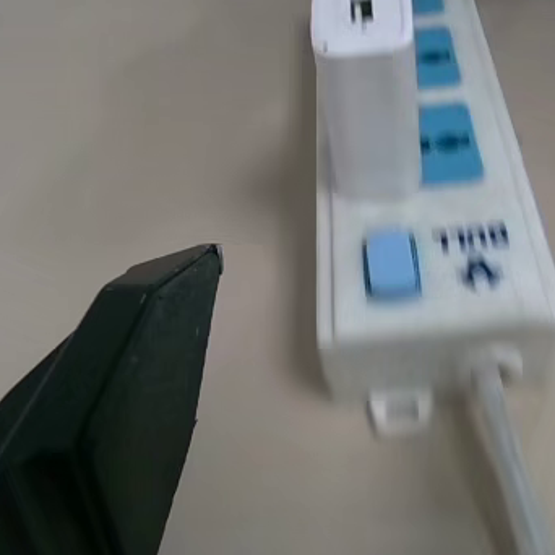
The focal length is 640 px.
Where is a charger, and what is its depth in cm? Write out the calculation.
Location: (367, 73)
Endpoints: (316, 83), (415, 75)
Size in the image = sqrt((415 - 316)^2 + (83 - 75)^2) = 99 px
True size: about 2.1 cm
Depth = focal length * true size / size in the image = 640 * 2.1 / 99 = 13.6 cm
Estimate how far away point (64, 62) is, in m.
0.275
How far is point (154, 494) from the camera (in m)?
0.073
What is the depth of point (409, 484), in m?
0.157
